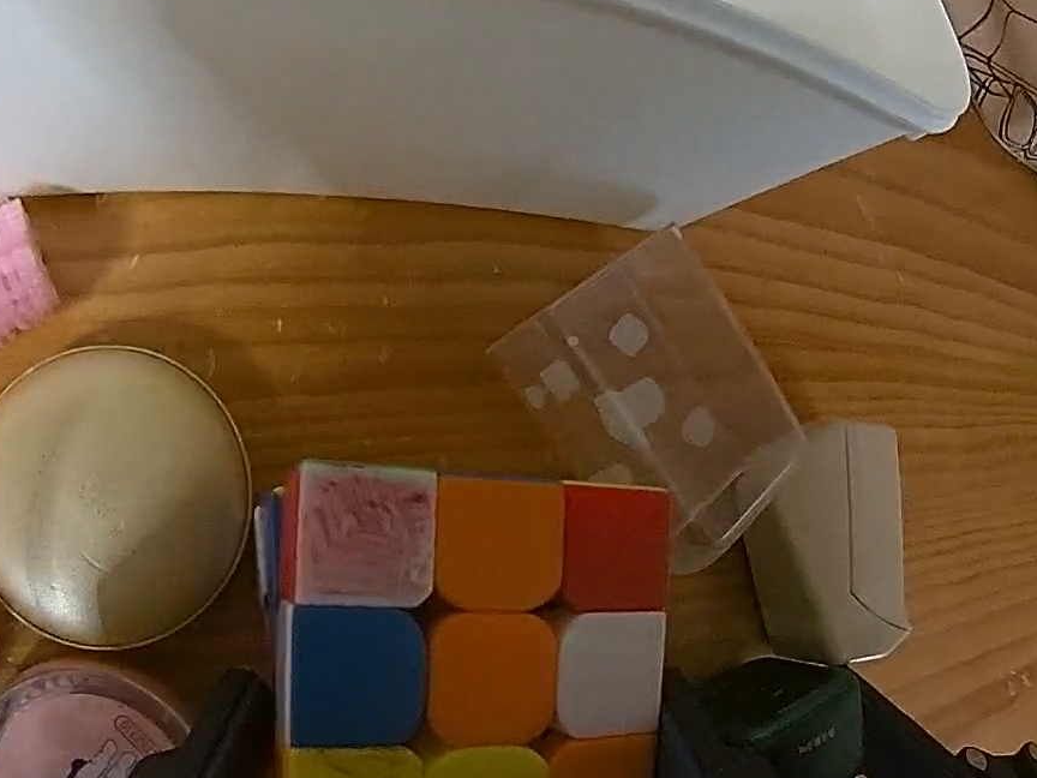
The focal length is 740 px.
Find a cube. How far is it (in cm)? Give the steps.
Location: (493, 665)
Endpoints: (490, 743), (493, 613)
Span in pixels = sqrt((493 - 490)**2 + (743 - 613)**2) = 130 px
True span ~ 1.8 cm
Depth = focal length * true span / span in pixels = 740 * 1.8 / 130 = 10.2 cm
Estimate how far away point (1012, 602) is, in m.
0.218
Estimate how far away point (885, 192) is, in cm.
20.7
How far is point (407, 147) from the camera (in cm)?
12.2
